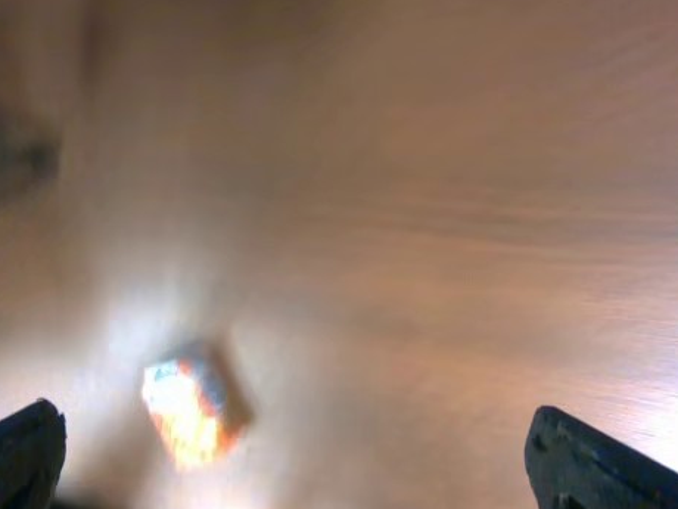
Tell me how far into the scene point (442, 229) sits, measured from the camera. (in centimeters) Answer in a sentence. From the viewpoint of this photo, point (442, 229) is 28.0 cm away.
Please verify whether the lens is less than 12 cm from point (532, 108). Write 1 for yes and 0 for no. 0
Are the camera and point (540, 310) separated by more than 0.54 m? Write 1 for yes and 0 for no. 0
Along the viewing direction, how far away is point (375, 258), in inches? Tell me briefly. From the lens, point (375, 258) is about 11.8 in away.
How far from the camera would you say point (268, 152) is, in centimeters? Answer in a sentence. The estimated depth of point (268, 152) from the camera is 31.3 cm.
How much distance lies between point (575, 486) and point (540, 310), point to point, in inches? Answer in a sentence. Taking depth into account, point (575, 486) and point (540, 310) are 7.8 in apart.
